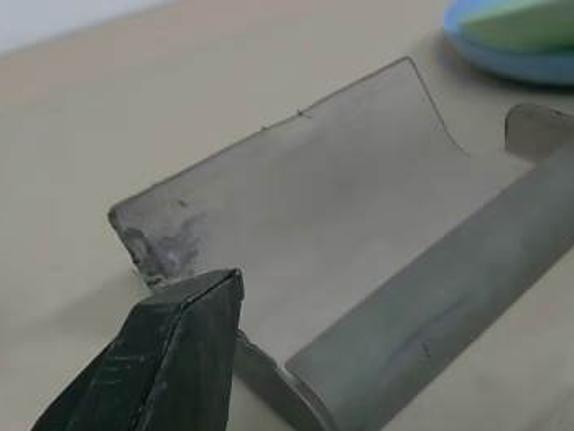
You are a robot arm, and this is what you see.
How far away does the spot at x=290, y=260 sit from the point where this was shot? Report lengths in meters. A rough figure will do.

0.24 m, roughly.

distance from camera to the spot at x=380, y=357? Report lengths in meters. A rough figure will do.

Looks like 0.17 m.

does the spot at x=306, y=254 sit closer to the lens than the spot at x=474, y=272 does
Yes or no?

no

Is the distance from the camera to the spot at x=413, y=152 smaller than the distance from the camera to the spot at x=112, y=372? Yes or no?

no

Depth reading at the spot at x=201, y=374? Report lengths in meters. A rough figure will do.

Somewhere near 0.08 m.

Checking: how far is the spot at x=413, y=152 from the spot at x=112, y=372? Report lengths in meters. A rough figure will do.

Somewhere around 0.22 m.

